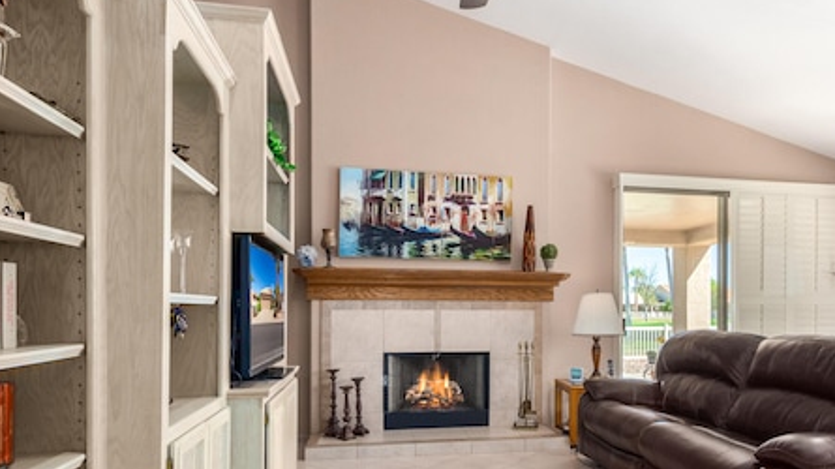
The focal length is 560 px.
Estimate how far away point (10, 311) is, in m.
1.34
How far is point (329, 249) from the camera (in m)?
4.34
